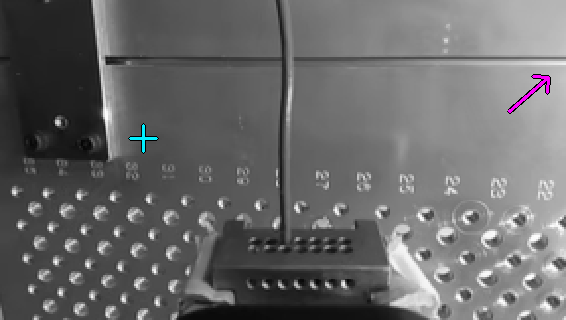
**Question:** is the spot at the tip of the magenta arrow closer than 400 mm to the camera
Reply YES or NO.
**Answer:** YES

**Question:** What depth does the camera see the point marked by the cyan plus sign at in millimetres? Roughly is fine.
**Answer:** Maybe 251 mm.

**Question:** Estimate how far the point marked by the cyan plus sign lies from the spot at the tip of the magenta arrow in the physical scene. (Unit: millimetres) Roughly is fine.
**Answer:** They're about 189 mm apart.

